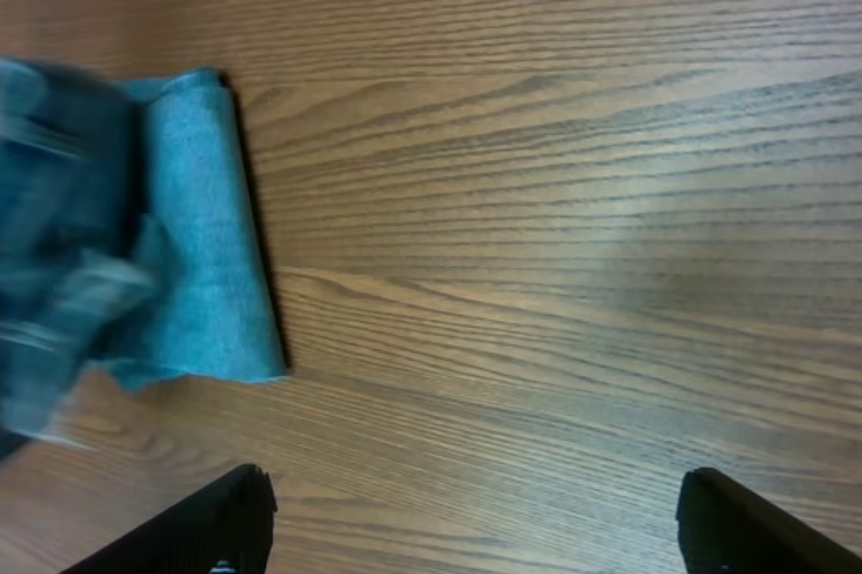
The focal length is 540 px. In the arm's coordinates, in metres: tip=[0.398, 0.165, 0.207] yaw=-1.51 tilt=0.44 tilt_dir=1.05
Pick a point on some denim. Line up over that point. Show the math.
Denim: pixel (104, 258)
Spot straight below the gripper: (624, 292)
Gap right in the image ~ -0.333 m
Gap up in the image ~ 0.008 m
Image right, in the arm's axes = (cos(yaw), sin(yaw)) = (cos(-1.51), sin(-1.51)) = (0.061, -0.998)
Image up, in the arm's axes = (-sin(yaw), cos(yaw)) = (0.998, 0.061)
Move = gap right * image right + gap up * image up = -0.333 * (0.061, -0.998) + 0.008 * (0.998, 0.061) = (-0.012, 0.333) m
Goal = tip + move = (0.398, 0.165) + (-0.012, 0.333) = (0.386, 0.498) m
Length of the move = sqrt((-0.012)**2 + 0.333**2) = 0.333 m
Lined up before the move (within 0.02 m)? 0.333 >= 0.02, so no
